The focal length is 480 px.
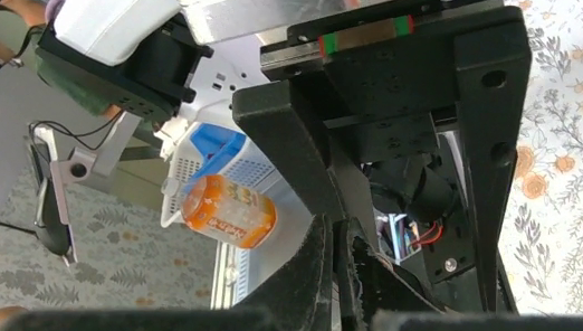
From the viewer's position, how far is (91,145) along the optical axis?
33.69 inches

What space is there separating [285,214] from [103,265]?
1.570m

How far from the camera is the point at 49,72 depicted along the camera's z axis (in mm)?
421

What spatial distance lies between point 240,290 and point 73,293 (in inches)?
56.61

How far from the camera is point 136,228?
236.2 centimetres

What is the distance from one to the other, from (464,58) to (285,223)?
751 mm

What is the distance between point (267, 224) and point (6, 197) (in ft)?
5.357

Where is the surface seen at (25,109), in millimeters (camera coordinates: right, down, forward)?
(-1146, -245, 2210)

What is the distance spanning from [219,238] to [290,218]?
133mm

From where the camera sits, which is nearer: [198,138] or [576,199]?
[576,199]

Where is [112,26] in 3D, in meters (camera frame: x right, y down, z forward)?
(-0.123, -0.097, 0.348)

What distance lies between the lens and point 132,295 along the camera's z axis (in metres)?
2.182

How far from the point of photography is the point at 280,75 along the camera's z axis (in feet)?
0.533

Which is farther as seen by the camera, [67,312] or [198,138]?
[198,138]

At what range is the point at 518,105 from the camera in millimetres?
140

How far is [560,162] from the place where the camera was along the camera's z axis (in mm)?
485

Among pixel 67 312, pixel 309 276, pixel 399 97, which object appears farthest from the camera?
pixel 399 97

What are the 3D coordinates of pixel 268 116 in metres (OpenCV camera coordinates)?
(-0.007, -0.015, 0.154)

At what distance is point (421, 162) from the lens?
0.545 meters

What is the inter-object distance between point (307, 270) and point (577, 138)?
488mm

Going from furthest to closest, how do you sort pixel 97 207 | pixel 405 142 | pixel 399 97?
pixel 97 207 > pixel 405 142 > pixel 399 97

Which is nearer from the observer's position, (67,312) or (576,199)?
(67,312)

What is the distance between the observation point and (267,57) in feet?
0.538
